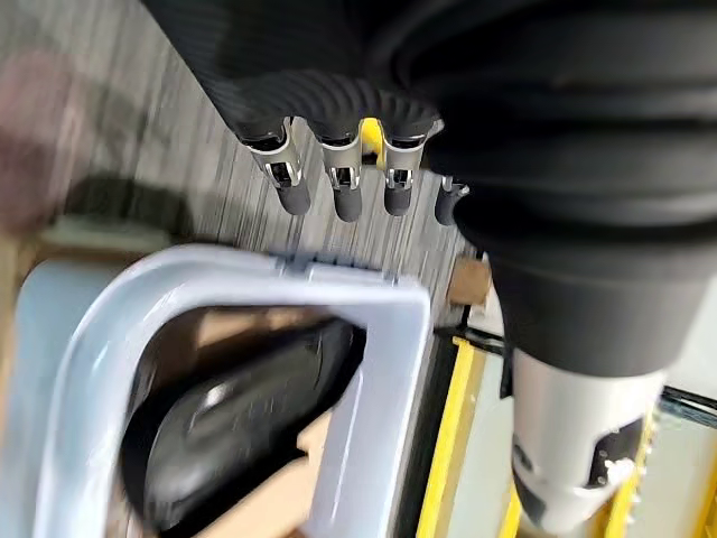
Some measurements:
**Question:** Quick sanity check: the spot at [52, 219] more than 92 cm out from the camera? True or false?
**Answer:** False

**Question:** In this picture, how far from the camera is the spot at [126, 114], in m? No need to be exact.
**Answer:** About 0.42 m

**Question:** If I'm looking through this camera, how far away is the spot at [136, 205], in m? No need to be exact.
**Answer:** About 0.45 m

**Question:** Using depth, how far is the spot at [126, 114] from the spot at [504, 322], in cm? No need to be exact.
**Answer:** About 52 cm

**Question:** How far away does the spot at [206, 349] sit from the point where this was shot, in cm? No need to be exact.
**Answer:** About 28 cm

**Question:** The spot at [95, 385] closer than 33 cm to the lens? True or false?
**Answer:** True

